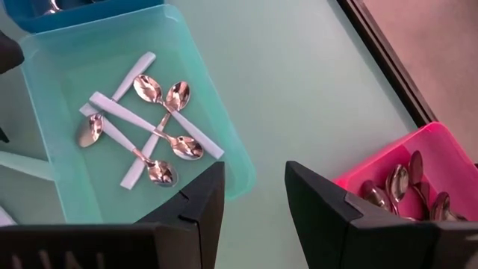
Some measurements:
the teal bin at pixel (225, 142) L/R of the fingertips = left
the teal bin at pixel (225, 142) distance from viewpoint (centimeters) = 33.4
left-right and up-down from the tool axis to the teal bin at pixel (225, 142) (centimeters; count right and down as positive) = -2.7, 7.2
